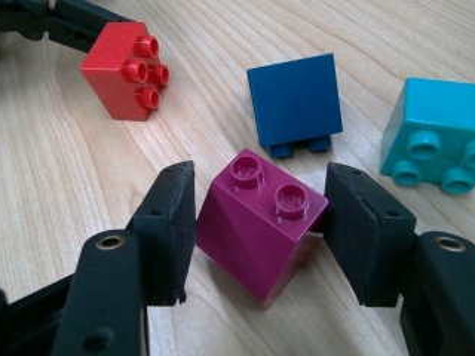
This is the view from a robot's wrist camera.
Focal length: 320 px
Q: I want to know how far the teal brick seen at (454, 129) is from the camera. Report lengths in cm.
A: 9 cm.
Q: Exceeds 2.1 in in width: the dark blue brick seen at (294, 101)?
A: No.
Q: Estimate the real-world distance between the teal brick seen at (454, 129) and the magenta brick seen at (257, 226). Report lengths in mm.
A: 66 mm.
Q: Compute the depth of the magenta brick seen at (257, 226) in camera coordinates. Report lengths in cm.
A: 8 cm.
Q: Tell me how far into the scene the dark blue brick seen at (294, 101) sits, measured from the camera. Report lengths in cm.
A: 12 cm.
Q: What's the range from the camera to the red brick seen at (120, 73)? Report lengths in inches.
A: 5 in.
